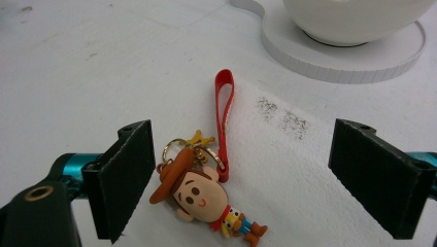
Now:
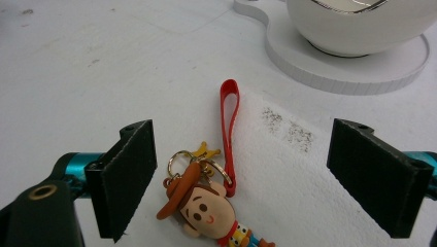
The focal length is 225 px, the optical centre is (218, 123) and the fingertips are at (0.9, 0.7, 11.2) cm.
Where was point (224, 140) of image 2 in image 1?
[218, 127]
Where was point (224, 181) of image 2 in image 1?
[217, 167]
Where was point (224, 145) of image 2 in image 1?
[218, 132]
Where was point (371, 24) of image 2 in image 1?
[366, 11]
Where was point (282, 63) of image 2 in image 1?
[278, 53]
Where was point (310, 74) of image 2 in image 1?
[306, 64]
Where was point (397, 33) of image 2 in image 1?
[391, 19]
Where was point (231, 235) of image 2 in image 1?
[223, 218]
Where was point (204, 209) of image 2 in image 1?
[196, 192]
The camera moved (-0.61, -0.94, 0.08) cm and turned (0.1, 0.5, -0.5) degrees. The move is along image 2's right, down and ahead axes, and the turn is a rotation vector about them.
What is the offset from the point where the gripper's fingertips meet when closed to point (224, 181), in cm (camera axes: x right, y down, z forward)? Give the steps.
Same point in image 1: (217, 167)
Lens distortion: small
Without the rotation = (217, 167) rotated by (-0.1, -0.5, 0.5) degrees = (215, 167)
Disparity in y = 167 - 181 = -14 px
Pixels from centre = 167 - 123 = 44 px
Depth = (focal length * move down - pixels from centre * move ahead) / disparity = (225 * (-0.94) - 44 * 0.08) / (-14) = (-211.5 - 3.52) / (-14) = -215.02 / (-14) = 15.4 cm
Right of the camera = (x - centre x) * depth / focal length = (224 - 218) * 15.4 / 225 = 0.4 cm
Down from the camera = (y - centre y) * depth / focal length = (181 - 123) * 15.4 / 225 = 4.0 cm
Offset = (right, down, depth) - fingertips = (0.4, 4.0, 15.4) - (0.9, 0.7, 11.2) = (-0.5, 3.3, 4.2) cm
Would the fingertips close on that exact spot? no
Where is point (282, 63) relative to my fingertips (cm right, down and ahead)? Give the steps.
Same point in image 1: (278, 53)
Lens distortion: small
Without the rotation = (278, 53) rotated by (-0.1, -0.5, 0.5) degrees = (276, 54)
Disparity in y = 54 - 63 = -9 px, too small to triangulate
Estimated depth ≈ 23.4 cm
Right of the camera ≈ 6.8 cm
Down from the camera ≈ -6.3 cm
Offset = (right, down, depth) - fingertips = (6.8, -6.3, 23.4) - (0.9, 0.7, 11.2) = (5.9, -7.0, 12.2) cm
Would the fingertips close on that exact spot? no
